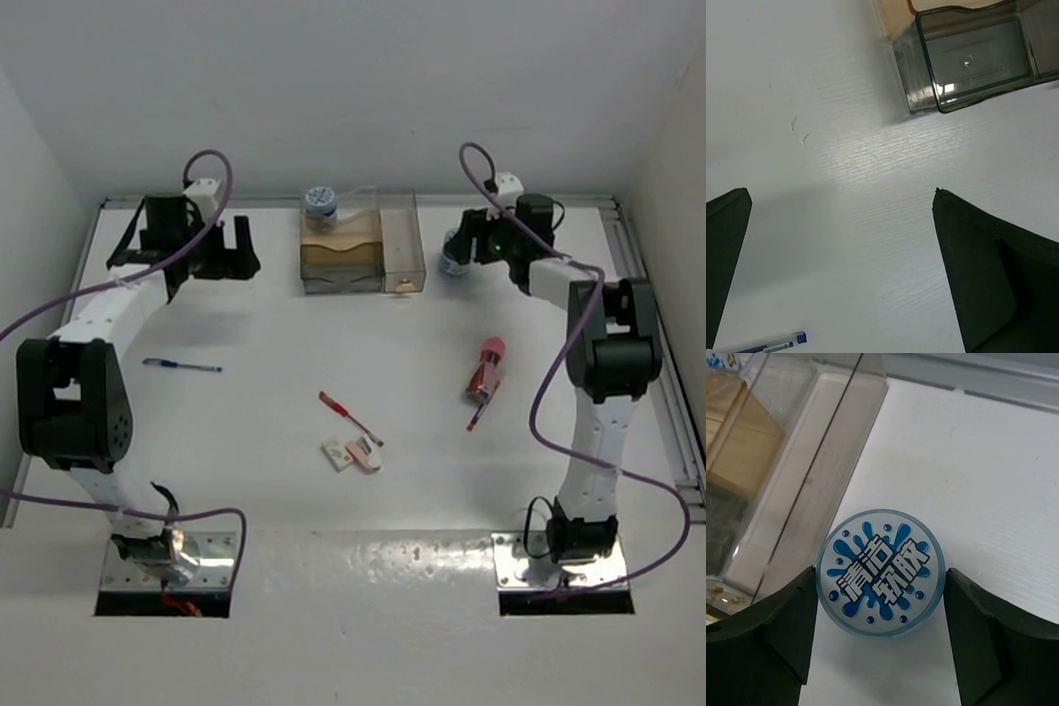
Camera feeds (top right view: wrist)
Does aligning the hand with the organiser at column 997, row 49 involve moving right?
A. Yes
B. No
A
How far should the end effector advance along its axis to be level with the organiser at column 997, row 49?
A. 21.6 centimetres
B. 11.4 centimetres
A
